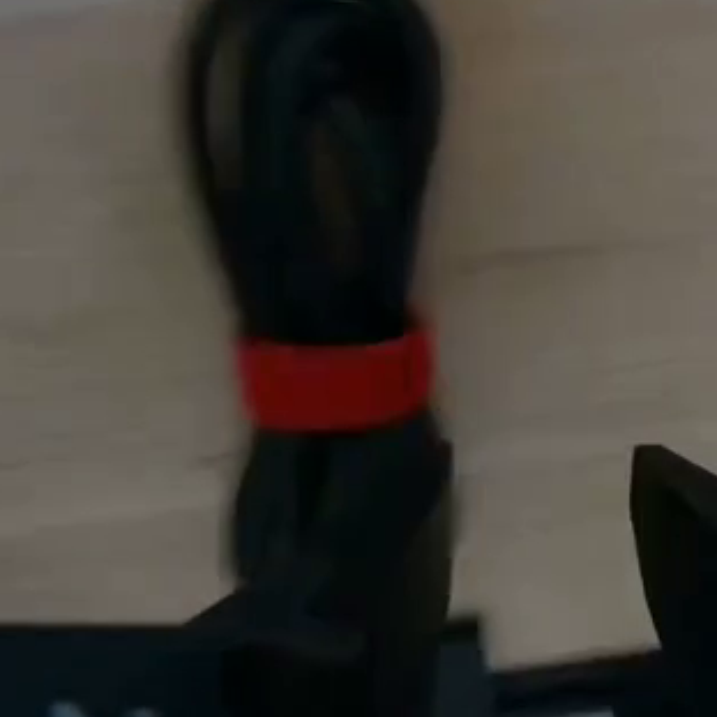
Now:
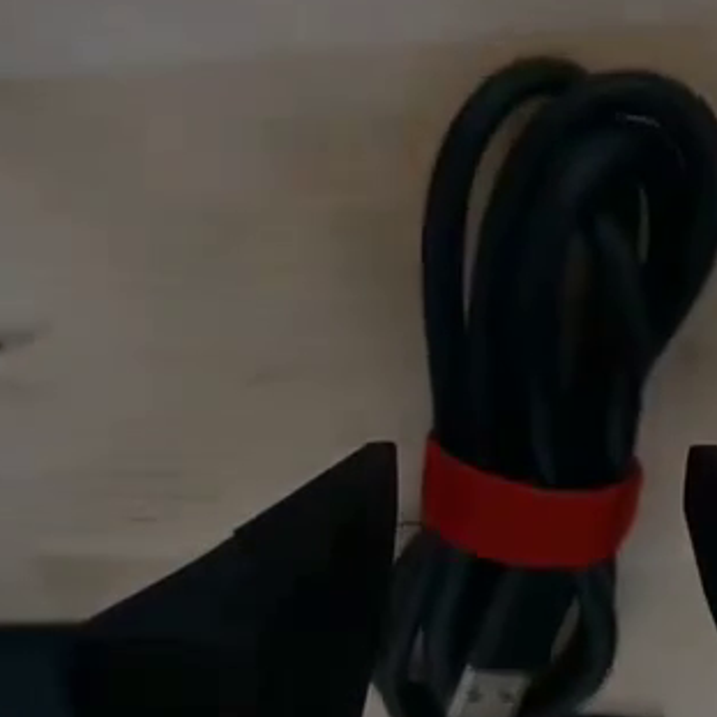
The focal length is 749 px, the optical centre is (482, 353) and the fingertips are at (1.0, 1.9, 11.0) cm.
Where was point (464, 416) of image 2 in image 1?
[257, 300]
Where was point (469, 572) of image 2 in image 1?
[297, 458]
